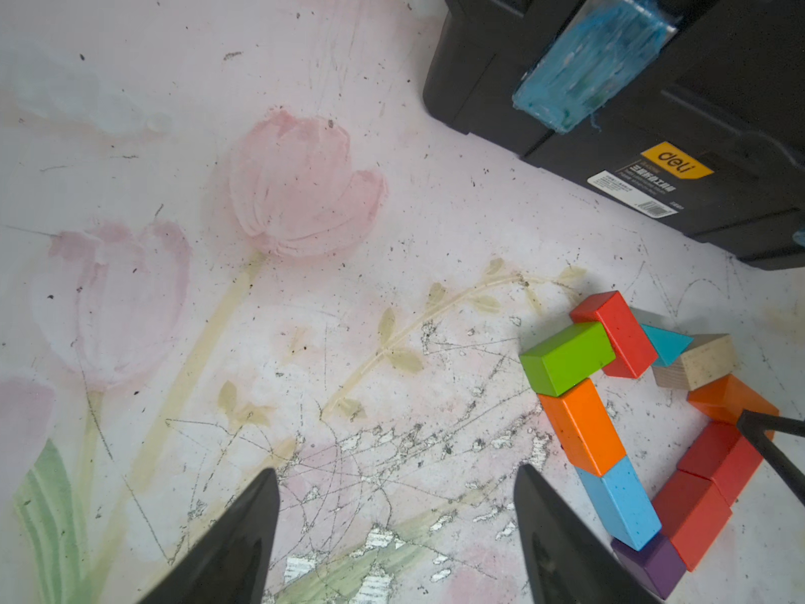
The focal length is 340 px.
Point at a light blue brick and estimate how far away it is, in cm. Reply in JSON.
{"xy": [617, 494], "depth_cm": 24.5}
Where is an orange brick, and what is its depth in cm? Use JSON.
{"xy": [577, 413], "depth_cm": 24.5}
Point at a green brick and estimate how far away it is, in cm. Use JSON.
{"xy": [563, 359], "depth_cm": 24.8}
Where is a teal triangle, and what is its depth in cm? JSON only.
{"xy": [671, 343], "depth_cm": 27.3}
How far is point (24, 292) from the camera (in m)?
0.202
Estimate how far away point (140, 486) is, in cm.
20.2
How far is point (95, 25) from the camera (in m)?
0.230
